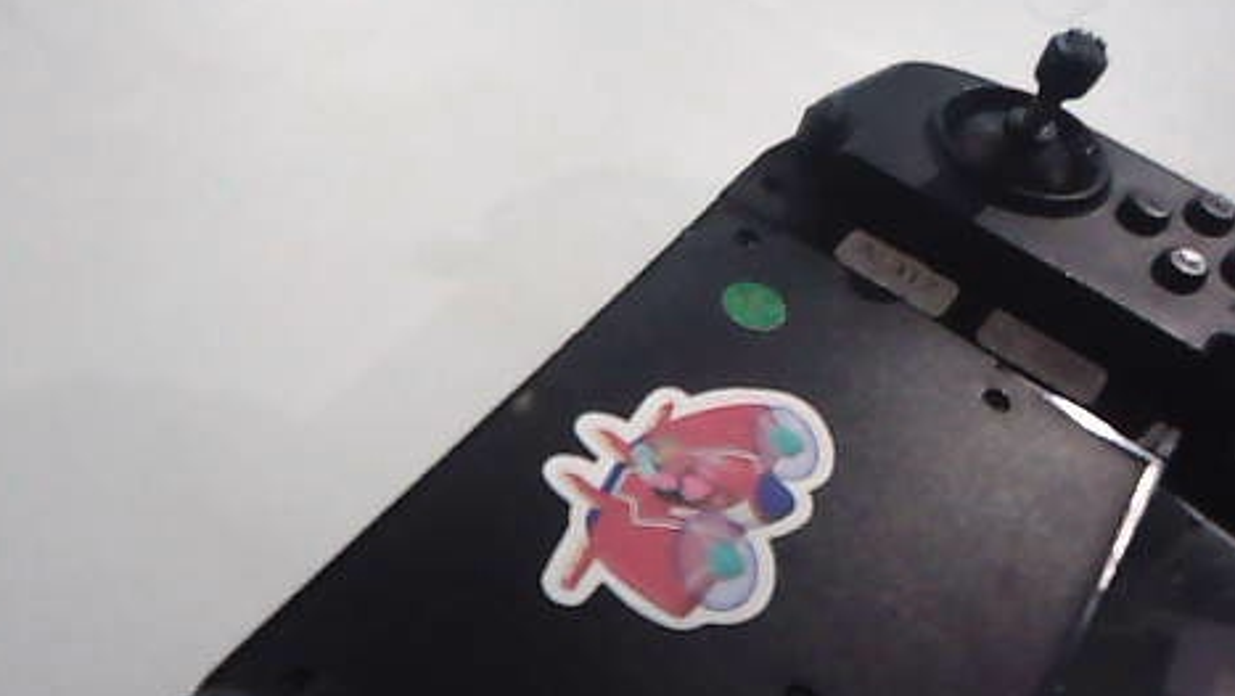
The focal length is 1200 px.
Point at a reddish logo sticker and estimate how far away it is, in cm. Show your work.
Pixel: (688, 488)
Endpoints: (568, 505), (809, 511)
Apparent size = sqrt((809 - 568)^2 + (511 - 505)^2) = 241 px
Actual size: about 3.5 cm
Depth = focal length * actual size / apparent size = 1200 * 3.5 / 241 = 17.4 cm
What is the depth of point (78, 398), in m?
0.182
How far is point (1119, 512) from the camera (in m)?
0.179
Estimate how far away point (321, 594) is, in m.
0.145
